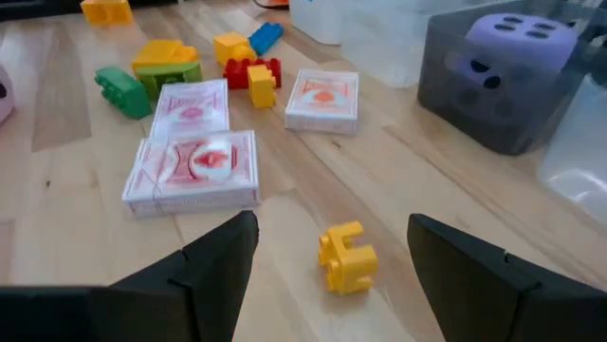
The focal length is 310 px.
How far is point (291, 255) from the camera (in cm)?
19.6
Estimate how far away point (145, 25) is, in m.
0.499
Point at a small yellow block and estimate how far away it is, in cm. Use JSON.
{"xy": [351, 262], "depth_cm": 16.0}
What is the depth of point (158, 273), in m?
0.063
